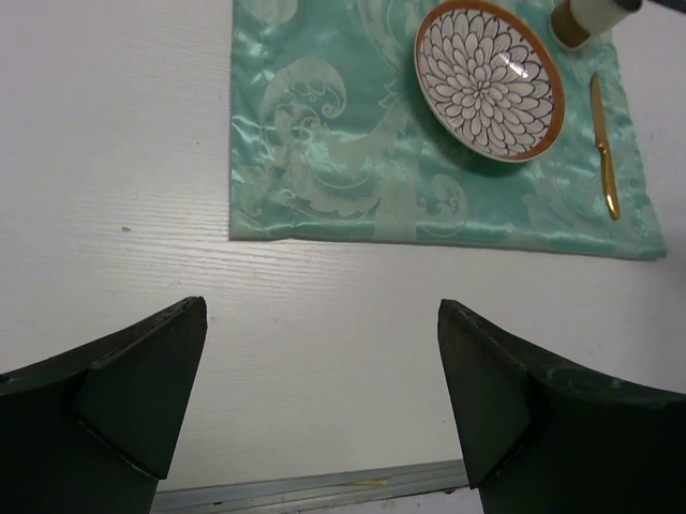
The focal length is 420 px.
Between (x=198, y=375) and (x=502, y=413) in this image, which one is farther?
(x=198, y=375)

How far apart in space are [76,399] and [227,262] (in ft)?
0.989

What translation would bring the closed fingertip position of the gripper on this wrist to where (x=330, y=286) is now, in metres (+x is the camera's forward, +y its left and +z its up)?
(0.251, -0.001, -0.007)

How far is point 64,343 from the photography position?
0.321m

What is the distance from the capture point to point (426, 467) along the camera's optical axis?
0.396 m

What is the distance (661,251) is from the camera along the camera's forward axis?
0.549 meters

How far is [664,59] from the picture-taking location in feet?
2.142

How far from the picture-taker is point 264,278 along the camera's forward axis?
0.381 metres

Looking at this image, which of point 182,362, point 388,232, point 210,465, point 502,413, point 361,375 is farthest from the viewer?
point 388,232

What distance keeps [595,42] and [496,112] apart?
0.252 m

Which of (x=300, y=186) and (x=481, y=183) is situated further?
(x=481, y=183)

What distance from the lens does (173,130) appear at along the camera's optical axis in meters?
0.380

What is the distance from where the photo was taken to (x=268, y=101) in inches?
16.25

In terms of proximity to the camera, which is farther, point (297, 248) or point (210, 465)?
point (297, 248)

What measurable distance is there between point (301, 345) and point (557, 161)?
397 millimetres

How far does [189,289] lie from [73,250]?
9.5 cm

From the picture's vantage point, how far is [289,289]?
387 millimetres

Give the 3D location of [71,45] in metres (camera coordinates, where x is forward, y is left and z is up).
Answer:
(0.366, 0.232, 0.190)

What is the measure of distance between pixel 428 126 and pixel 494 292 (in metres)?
0.197

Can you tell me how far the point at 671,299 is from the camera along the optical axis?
549 millimetres

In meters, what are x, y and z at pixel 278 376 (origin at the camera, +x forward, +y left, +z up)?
(0.368, 0.050, -0.101)

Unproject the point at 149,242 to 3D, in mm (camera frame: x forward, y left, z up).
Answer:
(355, 157, 16)

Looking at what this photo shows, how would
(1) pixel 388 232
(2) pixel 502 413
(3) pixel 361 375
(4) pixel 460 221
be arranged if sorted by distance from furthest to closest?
(4) pixel 460 221 > (1) pixel 388 232 > (3) pixel 361 375 > (2) pixel 502 413

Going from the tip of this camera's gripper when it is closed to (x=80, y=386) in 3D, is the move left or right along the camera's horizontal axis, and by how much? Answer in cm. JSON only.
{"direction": "left", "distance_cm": 4.2}

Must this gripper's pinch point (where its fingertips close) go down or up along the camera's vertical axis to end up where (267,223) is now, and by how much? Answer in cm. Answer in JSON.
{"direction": "up", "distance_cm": 5.1}

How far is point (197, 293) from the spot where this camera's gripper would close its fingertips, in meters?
0.239

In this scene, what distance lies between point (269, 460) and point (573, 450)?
33.3 centimetres
